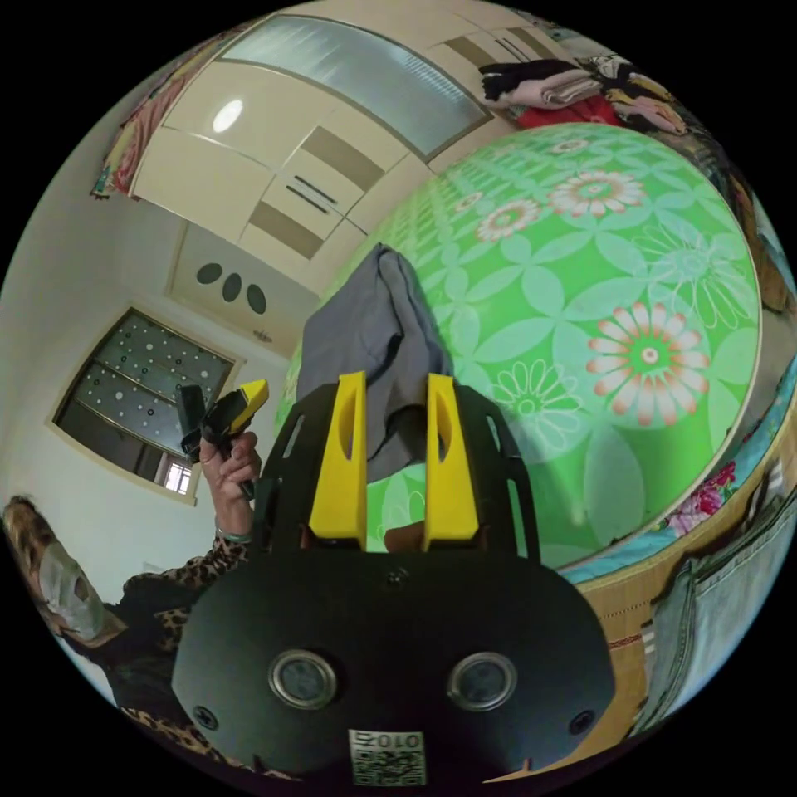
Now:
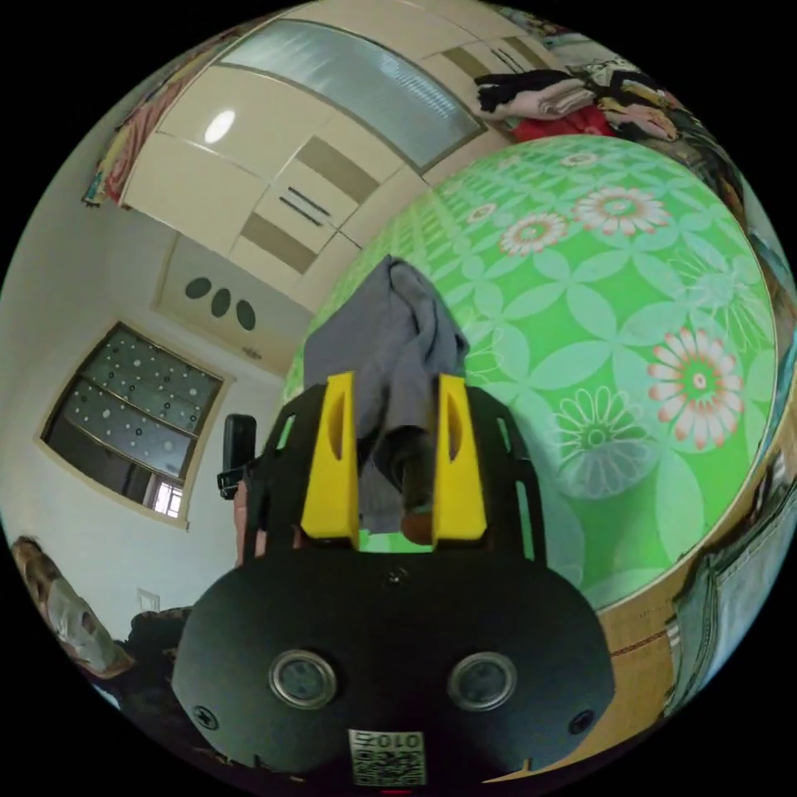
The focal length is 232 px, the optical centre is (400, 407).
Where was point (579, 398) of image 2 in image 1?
[516, 370]
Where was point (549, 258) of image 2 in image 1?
[515, 242]
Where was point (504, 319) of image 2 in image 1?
[465, 301]
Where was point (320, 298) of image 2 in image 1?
[325, 282]
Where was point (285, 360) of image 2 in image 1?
[292, 343]
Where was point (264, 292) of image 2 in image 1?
[273, 277]
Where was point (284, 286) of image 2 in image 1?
[292, 271]
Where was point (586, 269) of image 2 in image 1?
[546, 250]
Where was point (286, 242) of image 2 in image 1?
[293, 228]
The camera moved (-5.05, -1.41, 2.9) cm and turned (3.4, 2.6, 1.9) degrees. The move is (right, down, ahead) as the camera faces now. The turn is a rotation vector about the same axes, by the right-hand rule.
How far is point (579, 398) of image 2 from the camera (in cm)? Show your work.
Match in image 1: (516, 370)
Lens distortion: too large to triangulate
Estimated depth: about 14.0 cm
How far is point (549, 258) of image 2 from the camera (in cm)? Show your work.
Match in image 1: (515, 242)
Lens distortion: too large to triangulate
Estimated depth: about 19.8 cm
